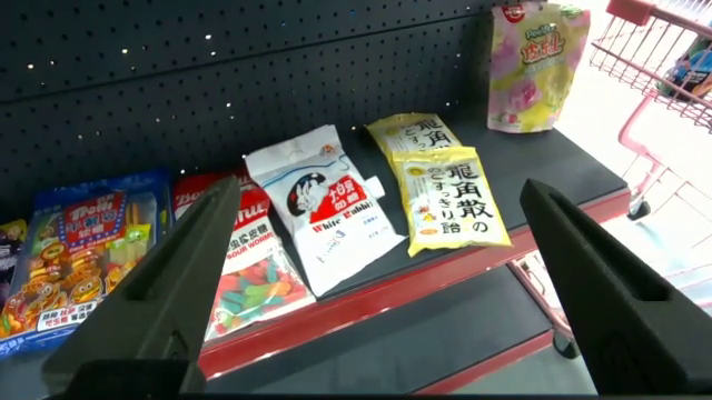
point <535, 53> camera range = 59 cm
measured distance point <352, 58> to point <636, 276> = 54 cm
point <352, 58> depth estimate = 56 cm
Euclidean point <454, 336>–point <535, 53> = 59 cm
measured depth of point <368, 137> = 64 cm
